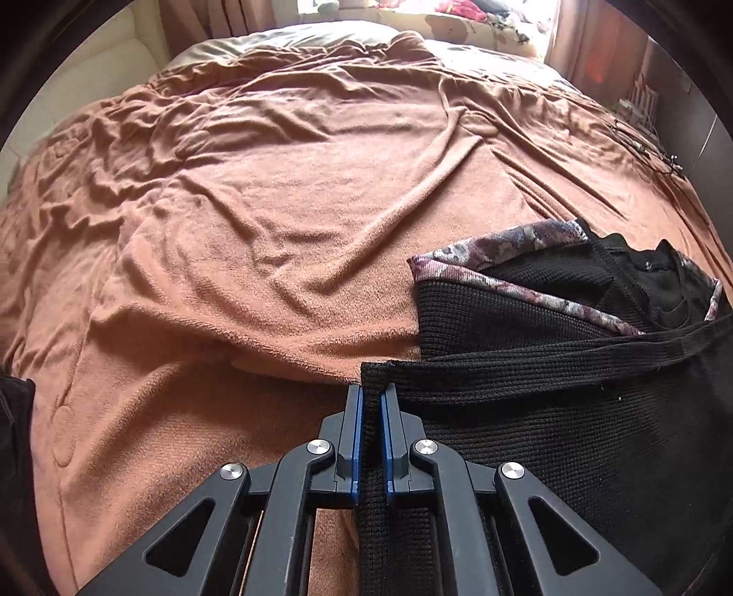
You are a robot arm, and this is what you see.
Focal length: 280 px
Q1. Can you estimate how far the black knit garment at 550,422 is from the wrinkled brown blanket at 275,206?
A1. 23.6 cm

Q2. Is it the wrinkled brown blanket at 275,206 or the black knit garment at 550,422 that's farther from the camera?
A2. The wrinkled brown blanket

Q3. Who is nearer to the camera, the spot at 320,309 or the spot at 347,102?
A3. The spot at 320,309

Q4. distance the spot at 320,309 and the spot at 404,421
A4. 8.6 cm

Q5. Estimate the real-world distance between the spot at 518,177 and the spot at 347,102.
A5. 25.3 cm

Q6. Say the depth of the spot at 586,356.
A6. 11.4 cm

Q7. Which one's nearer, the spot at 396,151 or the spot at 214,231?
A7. The spot at 214,231

